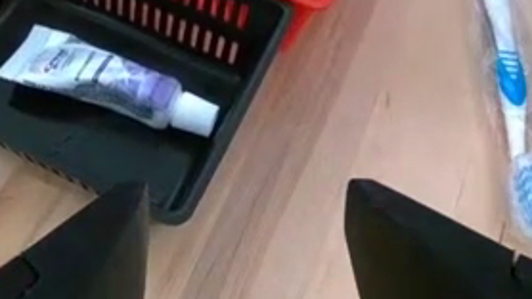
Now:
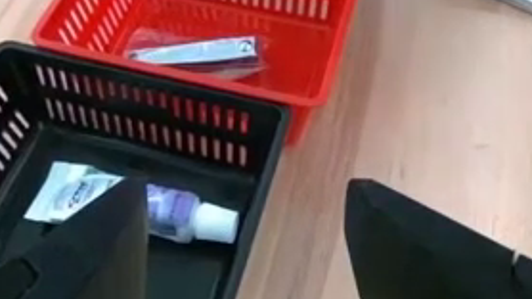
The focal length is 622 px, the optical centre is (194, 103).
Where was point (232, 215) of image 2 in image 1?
[213, 109]
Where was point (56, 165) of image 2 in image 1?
[36, 29]
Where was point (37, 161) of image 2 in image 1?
[16, 21]
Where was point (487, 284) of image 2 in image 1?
on the gripper
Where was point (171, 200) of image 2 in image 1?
[152, 82]
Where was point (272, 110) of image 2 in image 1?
[275, 7]
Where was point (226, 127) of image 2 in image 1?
[222, 19]
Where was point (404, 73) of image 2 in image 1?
[408, 4]
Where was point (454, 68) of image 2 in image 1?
[458, 8]
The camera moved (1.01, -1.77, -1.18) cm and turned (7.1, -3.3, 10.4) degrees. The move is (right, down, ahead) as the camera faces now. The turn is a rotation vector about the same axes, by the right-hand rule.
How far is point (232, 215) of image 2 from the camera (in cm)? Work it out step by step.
In image 1: (213, 109)
Lens distortion: small
Corrected for the turn = (213, 109) rotated by (-7.1, 3.3, -10.4) degrees = (257, 179)
Parallax in y = 179 - 215 = -36 px
Pixels from centre = 179 - 103 = 76 px
Depth = (focal length * move down - pixels from centre * move ahead) / parallax = (622 * (-1.77) - 76 * (-1.18)) / (-36) = (-1100.94 - (-89.68)) / (-36) = -1011.26 / (-36) = 28.1 cm
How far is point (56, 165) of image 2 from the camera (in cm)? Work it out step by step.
In image 1: (36, 29)
Lens distortion: small
Corrected for the turn = (36, 29) rotated by (-7.1, 3.3, -10.4) degrees = (70, 132)
Parallax in y = 132 - 165 = -33 px
Pixels from centre = 132 - 103 = 29 px
Depth = (focal length * move down - pixels from centre * move ahead) / parallax = (622 * (-1.77) - 29 * (-1.18)) / (-33) = (-1100.94 - (-34.22)) / (-33) = -1066.72 / (-33) = 32.3 cm
